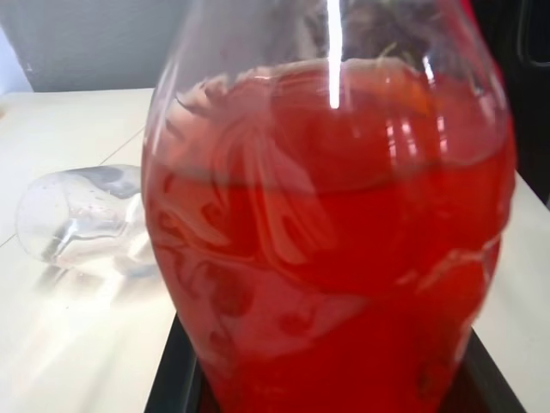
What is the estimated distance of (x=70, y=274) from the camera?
23.2 centimetres

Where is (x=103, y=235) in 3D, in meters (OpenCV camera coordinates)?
(-0.110, 0.017, 0.215)

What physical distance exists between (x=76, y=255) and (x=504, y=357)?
0.821 feet

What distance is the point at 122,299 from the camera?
0.21 metres

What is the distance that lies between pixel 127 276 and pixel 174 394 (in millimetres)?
184

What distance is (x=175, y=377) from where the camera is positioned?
63mm

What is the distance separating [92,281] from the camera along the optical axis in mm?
226

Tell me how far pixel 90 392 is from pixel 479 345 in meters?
0.18

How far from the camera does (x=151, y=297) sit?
0.21 meters

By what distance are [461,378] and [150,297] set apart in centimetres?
18.6

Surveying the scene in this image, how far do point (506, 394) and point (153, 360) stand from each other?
164mm

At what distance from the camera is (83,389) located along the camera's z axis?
0.17m

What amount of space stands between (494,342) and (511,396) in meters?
0.13

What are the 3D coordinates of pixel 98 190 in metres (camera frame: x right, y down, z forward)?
(-0.115, -0.011, 0.219)

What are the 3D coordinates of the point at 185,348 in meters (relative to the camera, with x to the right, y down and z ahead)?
(-0.018, 0.029, 0.069)

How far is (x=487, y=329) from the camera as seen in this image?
0.17 metres

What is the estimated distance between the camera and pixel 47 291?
22.4 cm

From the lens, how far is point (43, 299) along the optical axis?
0.22 metres
